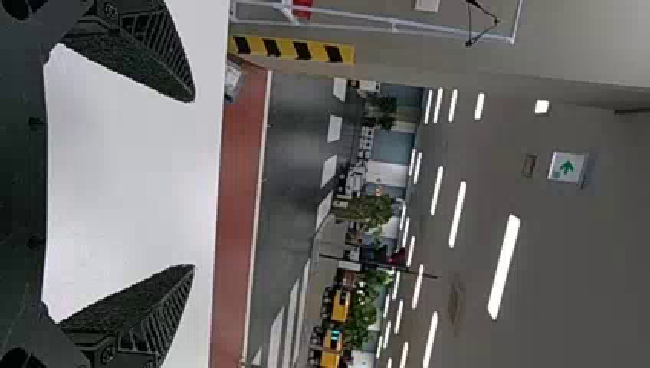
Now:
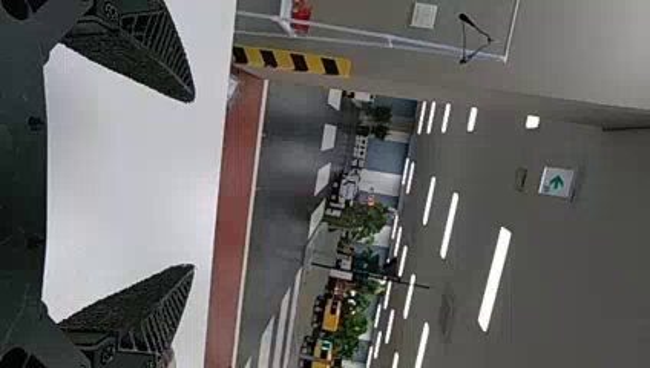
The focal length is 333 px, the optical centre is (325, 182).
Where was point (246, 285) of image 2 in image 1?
[254, 277]
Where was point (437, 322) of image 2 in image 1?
[446, 311]
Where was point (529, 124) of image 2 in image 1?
[538, 110]
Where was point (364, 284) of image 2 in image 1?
[372, 275]
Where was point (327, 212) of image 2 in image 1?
[334, 204]
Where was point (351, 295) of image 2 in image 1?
[360, 286]
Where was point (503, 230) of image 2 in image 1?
[512, 218]
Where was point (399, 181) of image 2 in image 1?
[406, 172]
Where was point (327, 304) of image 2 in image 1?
[336, 295]
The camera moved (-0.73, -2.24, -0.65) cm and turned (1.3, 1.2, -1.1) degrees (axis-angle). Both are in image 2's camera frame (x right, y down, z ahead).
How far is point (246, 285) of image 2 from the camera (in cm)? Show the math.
In image 1: (254, 277)
Lens distortion: small
Corrected for the turn = (254, 277) rotated by (-1.3, -1.2, 1.1) degrees = (244, 284)
Disparity in x = 244 - 246 = -2 px, too small to triangulate
Estimated depth ≈ 350.1 cm
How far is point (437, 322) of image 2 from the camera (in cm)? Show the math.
In image 1: (446, 311)
Lens distortion: small
Corrected for the turn = (446, 311) rotated by (-1.3, -1.2, 1.1) degrees = (437, 321)
Disparity in y = 321 - 322 = -1 px, too small to triangulate
Estimated depth ≈ 582.0 cm
